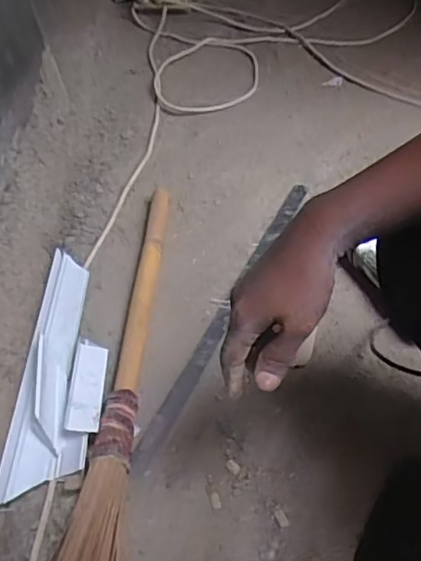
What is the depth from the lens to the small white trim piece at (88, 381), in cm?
77.7
